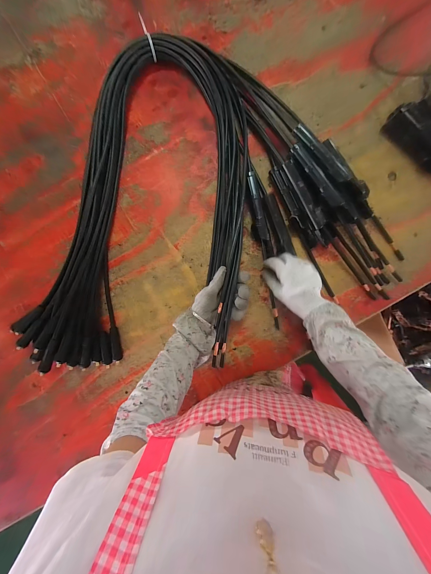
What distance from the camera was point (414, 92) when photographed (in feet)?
1.490

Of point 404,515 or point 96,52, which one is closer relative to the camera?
point 404,515

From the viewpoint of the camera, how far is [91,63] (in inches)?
17.86

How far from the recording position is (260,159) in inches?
18.64

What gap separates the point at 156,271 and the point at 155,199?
0.166 meters

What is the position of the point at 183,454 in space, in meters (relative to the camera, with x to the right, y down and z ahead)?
(-0.031, 0.158, 0.215)

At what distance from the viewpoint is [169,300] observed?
48.5 centimetres

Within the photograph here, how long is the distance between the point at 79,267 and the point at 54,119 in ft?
1.142

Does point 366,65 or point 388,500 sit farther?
point 366,65

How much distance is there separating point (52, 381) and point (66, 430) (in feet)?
0.390

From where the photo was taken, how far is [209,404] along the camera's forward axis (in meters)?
0.269

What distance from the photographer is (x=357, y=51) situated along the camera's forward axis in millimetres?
453

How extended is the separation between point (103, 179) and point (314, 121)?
49.2cm

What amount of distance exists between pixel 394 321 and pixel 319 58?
0.709 metres

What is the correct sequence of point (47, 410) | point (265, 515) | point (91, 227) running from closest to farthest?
point (265, 515) → point (91, 227) → point (47, 410)

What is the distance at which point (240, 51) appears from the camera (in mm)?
452

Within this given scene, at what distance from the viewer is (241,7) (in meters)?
0.447

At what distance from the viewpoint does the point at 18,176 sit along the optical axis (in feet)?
1.476

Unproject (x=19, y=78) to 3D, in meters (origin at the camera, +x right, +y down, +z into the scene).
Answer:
(-0.452, -0.483, 0.446)

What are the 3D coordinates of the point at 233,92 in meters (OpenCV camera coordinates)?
(0.039, -0.427, 0.437)

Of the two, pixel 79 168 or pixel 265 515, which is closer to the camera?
pixel 265 515

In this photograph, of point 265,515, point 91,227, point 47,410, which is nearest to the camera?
point 265,515

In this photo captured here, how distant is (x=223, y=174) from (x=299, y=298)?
30.9cm
